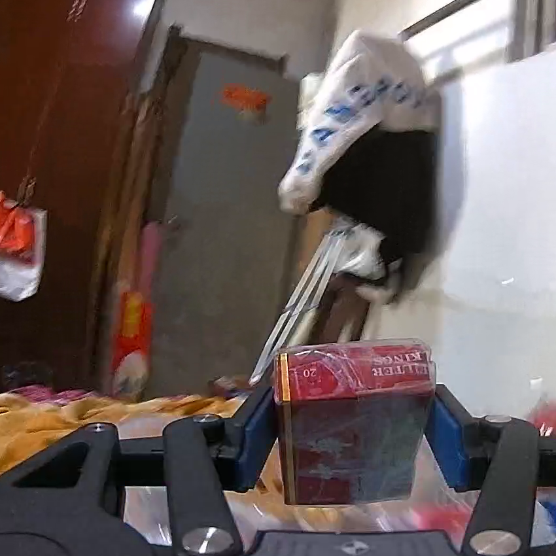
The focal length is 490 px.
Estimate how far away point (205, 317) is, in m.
2.666
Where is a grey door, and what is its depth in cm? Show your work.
Pixel: (226, 227)
Edge pixels: (166, 221), (293, 237)
Apparent size = sqrt((293 - 166)^2 + (237 - 221)^2) = 128 px
Actual size ≈ 73.7 cm
Depth = focal length * actual size / apparent size = 490 * 73.7 / 128 = 282.1 cm
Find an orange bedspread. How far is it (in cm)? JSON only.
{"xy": [43, 430], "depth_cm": 95.1}
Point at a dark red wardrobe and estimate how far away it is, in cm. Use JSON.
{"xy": [43, 136], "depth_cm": 192.8}
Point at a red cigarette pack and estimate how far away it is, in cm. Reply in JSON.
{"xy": [355, 420], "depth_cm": 13.4}
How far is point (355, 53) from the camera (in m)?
1.296
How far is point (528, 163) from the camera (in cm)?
111.3
